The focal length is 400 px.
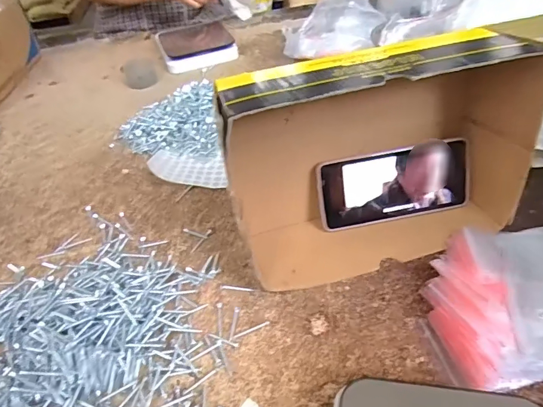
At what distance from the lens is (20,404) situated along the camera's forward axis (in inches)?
12.55

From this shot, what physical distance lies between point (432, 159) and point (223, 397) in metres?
0.310

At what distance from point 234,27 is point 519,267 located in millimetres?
835

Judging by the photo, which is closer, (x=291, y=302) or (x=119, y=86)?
(x=291, y=302)

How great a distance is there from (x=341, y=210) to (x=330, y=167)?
0.051 metres

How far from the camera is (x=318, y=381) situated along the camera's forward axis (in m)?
0.329

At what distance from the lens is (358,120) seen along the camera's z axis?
0.414 metres

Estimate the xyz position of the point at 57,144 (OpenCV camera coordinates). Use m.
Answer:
(-0.339, -0.094, 0.640)

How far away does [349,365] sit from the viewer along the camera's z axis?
0.336 meters

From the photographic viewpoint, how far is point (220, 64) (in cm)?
81.7

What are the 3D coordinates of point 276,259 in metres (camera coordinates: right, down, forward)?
(0.006, 0.059, 0.421)

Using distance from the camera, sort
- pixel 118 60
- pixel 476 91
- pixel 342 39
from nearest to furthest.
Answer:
1. pixel 476 91
2. pixel 342 39
3. pixel 118 60

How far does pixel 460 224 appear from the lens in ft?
1.418

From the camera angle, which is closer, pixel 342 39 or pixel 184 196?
pixel 184 196

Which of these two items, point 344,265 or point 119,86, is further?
point 119,86

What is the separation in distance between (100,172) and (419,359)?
1.559ft

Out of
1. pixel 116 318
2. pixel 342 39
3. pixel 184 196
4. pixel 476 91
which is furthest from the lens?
pixel 342 39

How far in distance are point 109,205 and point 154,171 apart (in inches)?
2.84

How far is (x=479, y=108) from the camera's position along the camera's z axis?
40.6 centimetres

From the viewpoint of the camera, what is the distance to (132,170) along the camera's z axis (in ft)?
1.906

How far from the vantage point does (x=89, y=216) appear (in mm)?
508

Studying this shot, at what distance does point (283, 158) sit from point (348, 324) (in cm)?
17.4

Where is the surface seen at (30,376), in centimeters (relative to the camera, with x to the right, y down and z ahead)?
(-19.5, 14.0, 32.8)
